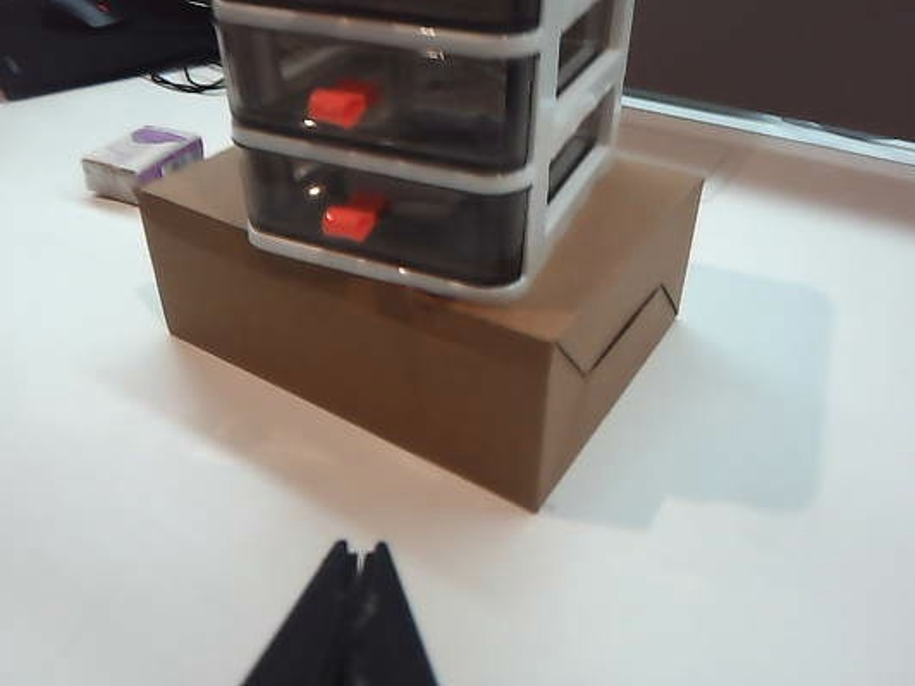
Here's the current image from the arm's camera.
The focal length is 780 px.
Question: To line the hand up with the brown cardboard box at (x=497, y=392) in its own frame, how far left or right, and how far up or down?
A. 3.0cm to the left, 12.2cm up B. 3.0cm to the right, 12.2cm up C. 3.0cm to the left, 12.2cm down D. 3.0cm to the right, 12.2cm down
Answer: D.

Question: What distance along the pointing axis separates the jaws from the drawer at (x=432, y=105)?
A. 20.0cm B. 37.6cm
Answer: A.

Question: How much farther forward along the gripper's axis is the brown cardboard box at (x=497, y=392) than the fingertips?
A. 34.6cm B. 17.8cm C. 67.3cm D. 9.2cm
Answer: B.

